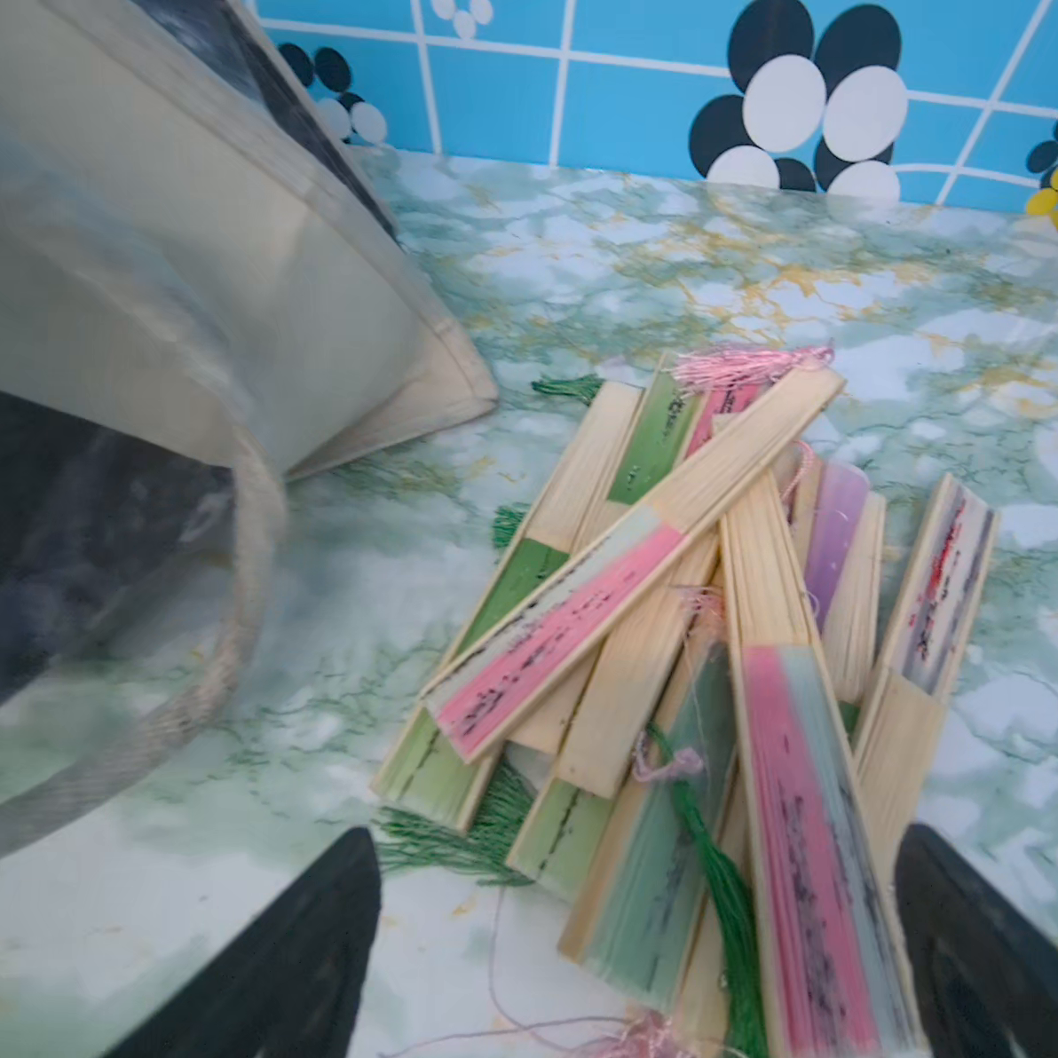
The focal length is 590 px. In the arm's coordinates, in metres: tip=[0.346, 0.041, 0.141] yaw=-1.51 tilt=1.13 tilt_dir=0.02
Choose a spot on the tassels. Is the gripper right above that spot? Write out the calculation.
Tassels: pixel (727, 885)
Spot straight below the gripper: (590, 931)
Error right in the picture ≈ 0.041 m
Error up in the picture ≈ 0.011 m
Picture right, in the arm's axes = (cos(yaw), sin(yaw)) = (cos(-1.51), sin(-1.51)) = (0.061, -0.998)
Picture up, in the arm's axes = (-sin(yaw), cos(yaw)) = (0.998, 0.061)
Move = error right · picture right + error up · picture up = 0.041 · (0.061, -0.998) + 0.011 · (0.998, 0.061) = (0.013, -0.040) m
Target = tip + move = (0.346, 0.041) + (0.013, -0.040) = (0.359, 0.001) m
Distance to move = √(0.013² + (-0.040)²) = 0.042 m
Lined up (within 0.02 m)? 0.042 ≥ 0.02, so no
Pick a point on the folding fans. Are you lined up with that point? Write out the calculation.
Folding fans: pixel (657, 646)
Spot straight below the gripper: (590, 931)
Error right in the picture ≈ 0.023 m
Error up in the picture ≈ 0.085 m
Picture right, in the arm's axes = (cos(yaw), sin(yaw)) = (cos(-1.51), sin(-1.51)) = (0.061, -0.998)
Picture up, in the arm's axes = (-sin(yaw), cos(yaw)) = (0.998, 0.061)
Move = error right · picture right + error up · picture up = 0.023 · (0.061, -0.998) + 0.085 · (0.998, 0.061) = (0.086, -0.018) m
Target = tip + move = (0.346, 0.041) + (0.086, -0.018) = (0.432, 0.023) m
Distance to move = √(0.086² + (-0.018)²) = 0.088 m
Lined up (within 0.02 m)? 0.088 ≥ 0.02, so no
